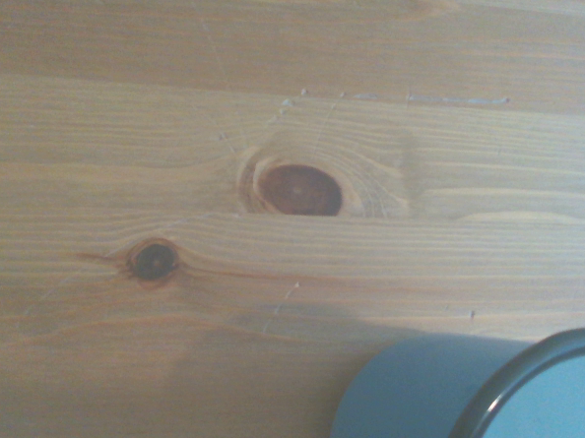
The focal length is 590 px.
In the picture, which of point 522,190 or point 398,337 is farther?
point 522,190

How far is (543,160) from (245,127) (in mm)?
121

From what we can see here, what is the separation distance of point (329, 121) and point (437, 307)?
8.2cm

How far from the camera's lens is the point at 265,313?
211 mm

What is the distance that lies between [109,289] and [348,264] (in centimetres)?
8.4

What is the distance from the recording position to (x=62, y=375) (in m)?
0.195

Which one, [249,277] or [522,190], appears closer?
[249,277]

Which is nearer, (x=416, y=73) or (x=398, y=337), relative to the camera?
(x=398, y=337)

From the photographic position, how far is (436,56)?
0.801ft

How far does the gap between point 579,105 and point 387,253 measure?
10.8 centimetres

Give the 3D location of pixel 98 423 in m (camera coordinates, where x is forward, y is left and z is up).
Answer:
(0.194, 0.062, -0.066)

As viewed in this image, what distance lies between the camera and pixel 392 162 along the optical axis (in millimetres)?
231

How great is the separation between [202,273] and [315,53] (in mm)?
97

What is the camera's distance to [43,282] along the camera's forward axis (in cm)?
19.9

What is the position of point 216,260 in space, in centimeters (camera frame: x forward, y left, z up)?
(21.1, 2.7, -1.5)

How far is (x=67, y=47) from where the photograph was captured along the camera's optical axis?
217 mm

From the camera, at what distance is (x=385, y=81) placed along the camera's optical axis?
23.8 centimetres

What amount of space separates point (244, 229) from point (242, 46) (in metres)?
0.071

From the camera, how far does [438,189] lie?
0.763ft

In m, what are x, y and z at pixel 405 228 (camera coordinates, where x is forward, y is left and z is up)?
(0.227, -0.043, -0.004)

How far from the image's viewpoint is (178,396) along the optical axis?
7.87 inches
